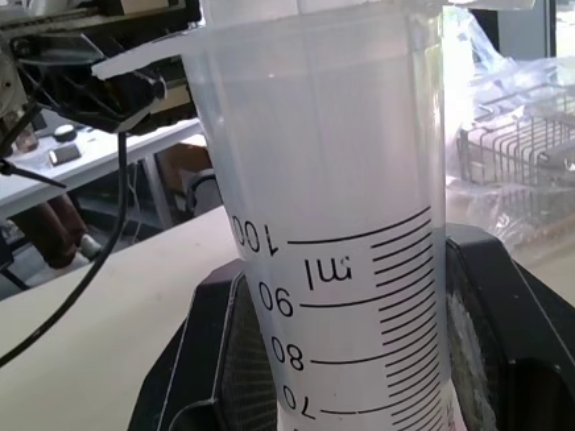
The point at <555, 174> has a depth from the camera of 438 millimeters.
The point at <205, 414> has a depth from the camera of 60 millimeters.
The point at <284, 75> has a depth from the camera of 65 millimeters.
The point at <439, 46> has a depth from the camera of 71 millimeters.
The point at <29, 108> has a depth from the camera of 279 millimeters.
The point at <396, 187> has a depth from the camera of 70 millimeters.
